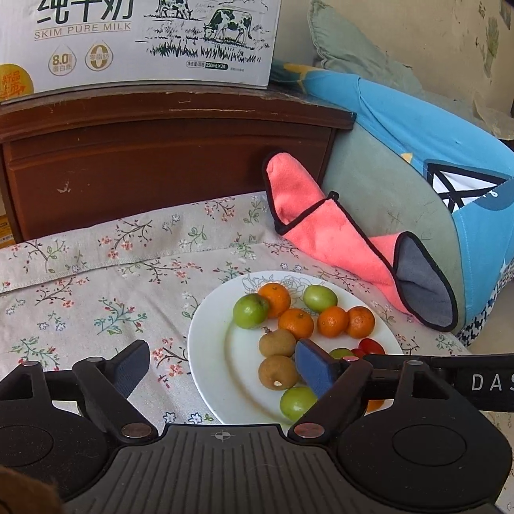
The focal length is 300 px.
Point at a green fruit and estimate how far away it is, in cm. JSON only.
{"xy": [250, 309], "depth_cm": 24.3}
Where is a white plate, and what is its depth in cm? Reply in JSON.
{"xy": [224, 356], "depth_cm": 22.8}
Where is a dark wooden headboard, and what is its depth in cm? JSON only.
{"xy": [79, 159], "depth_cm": 26.0}
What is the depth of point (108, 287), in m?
0.282
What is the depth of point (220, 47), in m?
0.284
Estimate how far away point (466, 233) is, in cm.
26.0
